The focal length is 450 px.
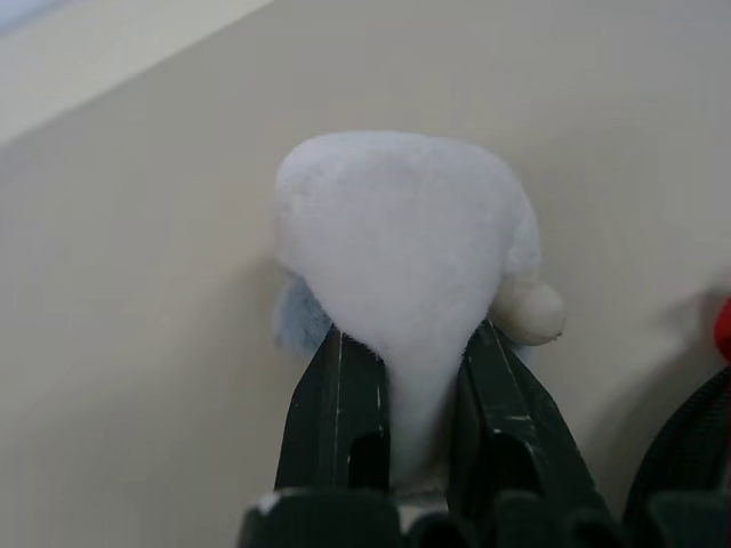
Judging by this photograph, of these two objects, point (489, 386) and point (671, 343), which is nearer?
point (489, 386)

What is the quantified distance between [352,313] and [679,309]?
95 mm

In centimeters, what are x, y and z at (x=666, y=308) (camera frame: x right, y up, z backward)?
(7.8, -0.8, -11.6)

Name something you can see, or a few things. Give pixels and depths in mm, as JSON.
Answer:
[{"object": "pale fluffy plush charm", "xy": [400, 246], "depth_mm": 71}]

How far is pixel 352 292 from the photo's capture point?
7.1 centimetres

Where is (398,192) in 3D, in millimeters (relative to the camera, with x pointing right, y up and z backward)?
(5, 14, -75)

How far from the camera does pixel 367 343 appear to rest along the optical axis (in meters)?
0.07

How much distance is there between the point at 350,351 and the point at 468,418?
1.9 centimetres

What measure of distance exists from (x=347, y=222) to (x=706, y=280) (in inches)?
4.08

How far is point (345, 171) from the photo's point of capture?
0.254 ft

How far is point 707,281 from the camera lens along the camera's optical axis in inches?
4.64

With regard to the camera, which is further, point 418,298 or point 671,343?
point 671,343

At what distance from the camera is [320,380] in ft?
0.21

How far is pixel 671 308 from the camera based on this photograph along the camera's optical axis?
11.6 centimetres

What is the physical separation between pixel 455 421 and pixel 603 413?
0.195 feet

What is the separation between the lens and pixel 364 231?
2.84 inches

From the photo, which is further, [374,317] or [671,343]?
[671,343]

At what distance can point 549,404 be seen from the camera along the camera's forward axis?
65 mm
